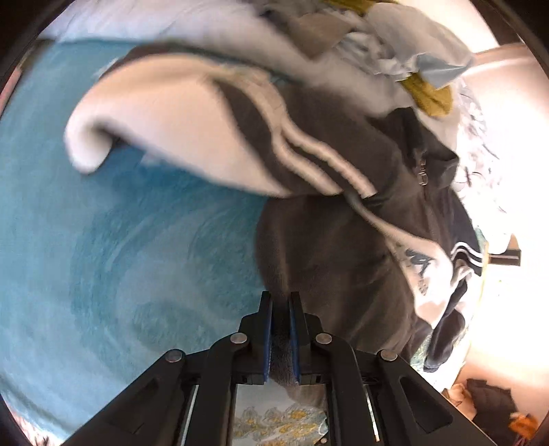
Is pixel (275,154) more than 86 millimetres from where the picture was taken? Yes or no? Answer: yes
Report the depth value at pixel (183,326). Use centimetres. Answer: 13.8 centimetres
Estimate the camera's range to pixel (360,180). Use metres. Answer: 0.136 metres
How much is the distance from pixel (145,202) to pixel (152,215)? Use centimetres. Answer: 1.1 centimetres
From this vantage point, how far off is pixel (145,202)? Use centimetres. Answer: 13.1 centimetres
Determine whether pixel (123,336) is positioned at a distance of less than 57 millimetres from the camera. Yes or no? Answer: no
